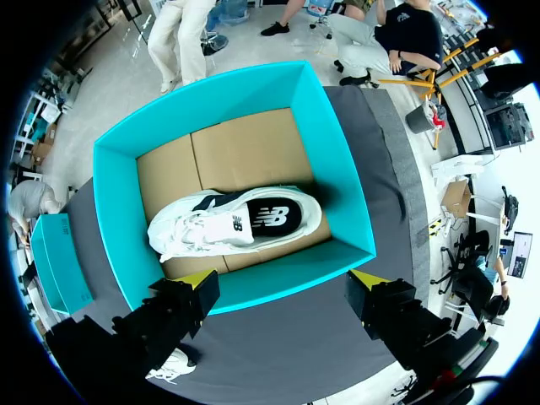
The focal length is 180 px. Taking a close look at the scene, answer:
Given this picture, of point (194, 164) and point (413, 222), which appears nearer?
point (194, 164)

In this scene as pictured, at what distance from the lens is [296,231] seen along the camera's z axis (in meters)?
0.24

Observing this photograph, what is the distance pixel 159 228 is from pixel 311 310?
34.4 cm

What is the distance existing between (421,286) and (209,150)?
691 millimetres

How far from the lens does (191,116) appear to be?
0.24 metres

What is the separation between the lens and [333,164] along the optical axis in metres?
0.25

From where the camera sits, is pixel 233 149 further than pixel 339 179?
Yes

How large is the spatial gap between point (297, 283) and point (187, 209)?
0.19 meters

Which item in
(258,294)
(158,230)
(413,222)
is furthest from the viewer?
(413,222)

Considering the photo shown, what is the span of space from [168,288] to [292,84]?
1.013 ft

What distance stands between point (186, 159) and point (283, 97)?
0.21m

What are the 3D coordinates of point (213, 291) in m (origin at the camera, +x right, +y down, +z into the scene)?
(-0.043, 0.052, 0.095)

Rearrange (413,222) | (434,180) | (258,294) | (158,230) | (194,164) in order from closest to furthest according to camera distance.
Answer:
(258,294)
(158,230)
(194,164)
(413,222)
(434,180)

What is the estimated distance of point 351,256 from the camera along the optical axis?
0.23 metres

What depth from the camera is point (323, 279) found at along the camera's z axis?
198 millimetres

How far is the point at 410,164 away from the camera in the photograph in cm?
38.0

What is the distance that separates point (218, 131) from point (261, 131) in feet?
0.28

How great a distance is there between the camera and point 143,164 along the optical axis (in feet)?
0.92

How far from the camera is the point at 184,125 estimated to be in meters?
0.26

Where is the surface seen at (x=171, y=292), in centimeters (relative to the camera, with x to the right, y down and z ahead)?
(-5.0, 3.8, 6.1)

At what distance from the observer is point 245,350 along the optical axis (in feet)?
1.05

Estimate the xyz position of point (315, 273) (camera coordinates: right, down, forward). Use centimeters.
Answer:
(4.0, 8.4, 21.2)

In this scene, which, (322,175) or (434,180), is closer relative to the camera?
(322,175)
